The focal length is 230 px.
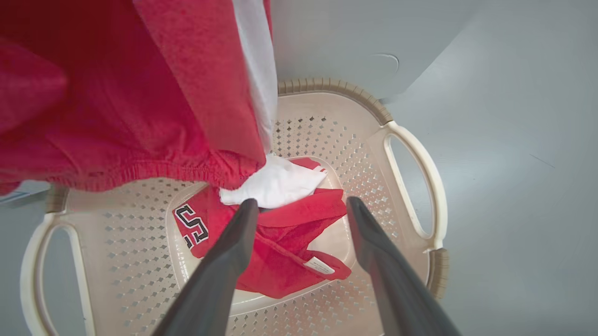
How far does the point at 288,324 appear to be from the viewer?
8.06 inches

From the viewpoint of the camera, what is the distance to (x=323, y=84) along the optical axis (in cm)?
15.7
